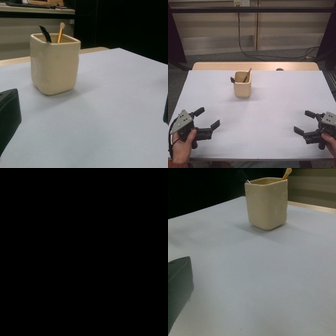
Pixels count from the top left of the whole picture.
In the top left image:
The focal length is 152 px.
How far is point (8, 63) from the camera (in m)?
0.485
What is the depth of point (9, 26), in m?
1.392
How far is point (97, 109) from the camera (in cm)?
29.4
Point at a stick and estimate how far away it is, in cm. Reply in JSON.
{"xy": [60, 32], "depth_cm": 33.6}
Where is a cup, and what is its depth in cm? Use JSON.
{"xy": [54, 64], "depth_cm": 27.8}
